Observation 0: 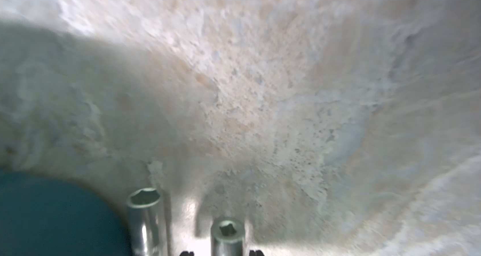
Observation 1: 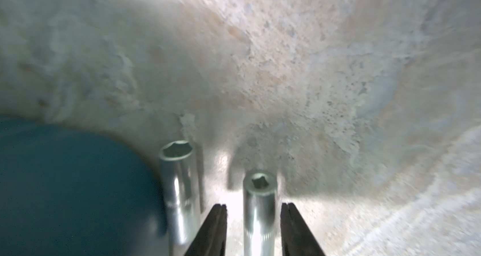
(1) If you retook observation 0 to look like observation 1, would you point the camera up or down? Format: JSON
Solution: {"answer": "down"}
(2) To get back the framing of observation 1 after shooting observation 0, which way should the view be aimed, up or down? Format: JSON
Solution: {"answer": "down"}
